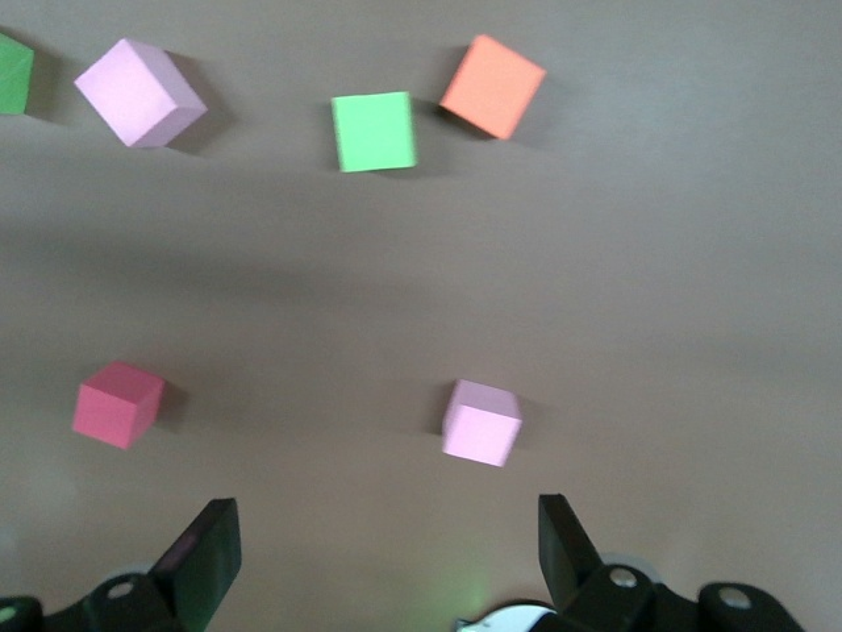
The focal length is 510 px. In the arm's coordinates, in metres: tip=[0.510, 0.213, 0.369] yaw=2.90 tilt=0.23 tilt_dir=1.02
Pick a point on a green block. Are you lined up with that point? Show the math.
Green block: at (374, 131)
Where the gripper would land: (436, 253)
Offset right in the picture ≈ -0.048 m
Offset up in the picture ≈ 0.117 m
Picture right, in the arm's axes = (cos(yaw), sin(yaw)) = (cos(2.90), sin(2.90)) = (-0.971, 0.239)
Picture up, in the arm's axes = (-sin(yaw), cos(yaw)) = (-0.239, -0.971)
Move = offset right × picture right + offset up × picture up = -0.048 × (-0.971, 0.239) + 0.117 × (-0.239, -0.971) = (0.019, -0.125) m
Target = tip + move = (0.510, 0.213) + (0.019, -0.125) = (0.529, 0.088) m
Distance to move = √(0.019² + (-0.125)²) = 0.126 m
Lined up (within 0.02 m)? 0.126 ≥ 0.02, so no
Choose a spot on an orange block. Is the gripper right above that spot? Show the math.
Orange block: at (491, 86)
Where the gripper would land: (436, 253)
Offset right in the picture ≈ 0.047 m
Offset up in the picture ≈ 0.149 m
Picture right, in the arm's axes = (cos(yaw), sin(yaw)) = (cos(2.90), sin(2.90)) = (-0.971, 0.239)
Picture up, in the arm's axes = (-sin(yaw), cos(yaw)) = (-0.239, -0.971)
Move = offset right × picture right + offset up × picture up = 0.047 × (-0.971, 0.239) + 0.149 × (-0.239, -0.971) = (-0.081, -0.133) m
Target = tip + move = (0.510, 0.213) + (-0.081, -0.133) = (0.429, 0.080) m
Distance to move = √((-0.081)² + (-0.133)²) = 0.156 m
Lined up (within 0.02 m)? 0.156 ≥ 0.02, so no
